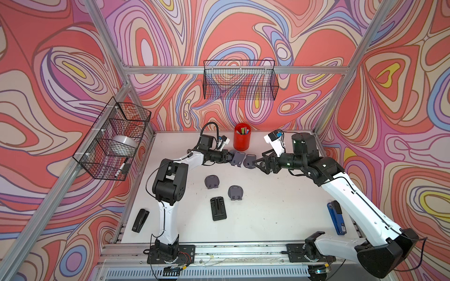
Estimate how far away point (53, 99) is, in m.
0.554
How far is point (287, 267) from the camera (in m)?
0.725
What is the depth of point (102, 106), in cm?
76.1
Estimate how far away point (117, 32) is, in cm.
78.5
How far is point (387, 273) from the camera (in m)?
0.391
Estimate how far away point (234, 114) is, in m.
1.166
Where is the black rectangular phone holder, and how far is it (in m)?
(217, 204), 0.871 m
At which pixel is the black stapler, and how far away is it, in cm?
(137, 227), 79.6 cm
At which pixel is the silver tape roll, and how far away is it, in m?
(125, 146), 0.710 m
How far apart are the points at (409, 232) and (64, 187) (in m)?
0.972
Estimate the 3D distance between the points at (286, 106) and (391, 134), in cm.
54.9
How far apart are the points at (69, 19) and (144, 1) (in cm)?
28.5
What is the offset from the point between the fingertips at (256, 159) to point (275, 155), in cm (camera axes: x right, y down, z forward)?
5.0, -1.8, -9.0
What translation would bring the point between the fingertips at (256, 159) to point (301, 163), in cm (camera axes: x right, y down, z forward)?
12.3, 0.5, -13.7
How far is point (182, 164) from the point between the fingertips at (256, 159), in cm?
30.2
